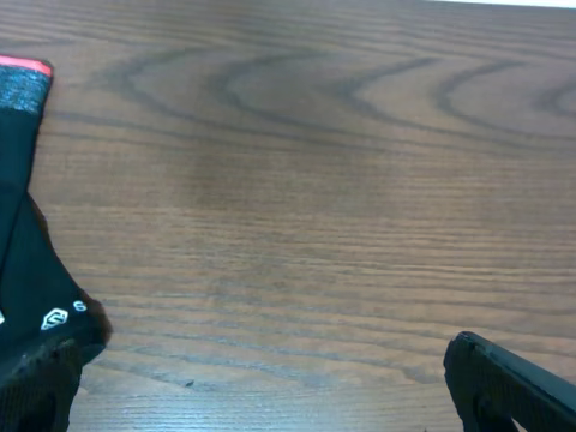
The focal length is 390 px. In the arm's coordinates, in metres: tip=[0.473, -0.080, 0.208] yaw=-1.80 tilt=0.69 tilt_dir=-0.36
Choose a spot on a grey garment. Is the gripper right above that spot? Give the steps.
Grey garment: at (1, 85)
Where the gripper would land: (233, 321)
Error right in the image ≈ -0.191 m
Error up in the image ≈ 0.182 m
Image right, in the arm's axes = (cos(yaw), sin(yaw)) = (cos(-1.80), sin(-1.80)) = (-0.227, -0.974)
Image up, in the arm's axes = (-sin(yaw), cos(yaw)) = (0.974, -0.227)
Move = error right * image right + error up * image up = -0.191 * (-0.227, -0.974) + 0.182 * (0.974, -0.227) = (0.221, 0.145) m
Target = tip + move = (0.473, -0.080) + (0.221, 0.145) = (0.694, 0.065) m
Length of the move = sqrt(0.221^2 + 0.145^2) = 0.264 m
Lined up (within 0.02 m)? 0.264 >= 0.02, so no
